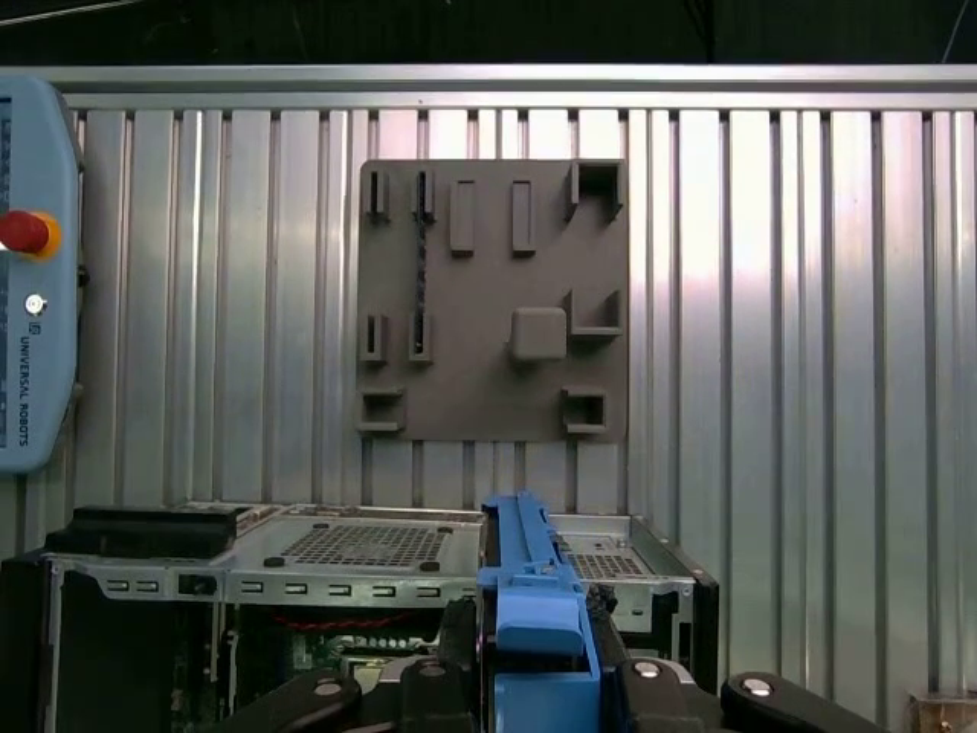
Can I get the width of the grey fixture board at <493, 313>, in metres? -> 0.201
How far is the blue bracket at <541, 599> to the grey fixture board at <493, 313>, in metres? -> 0.343
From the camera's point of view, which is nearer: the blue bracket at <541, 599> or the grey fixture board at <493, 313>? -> blue bracket
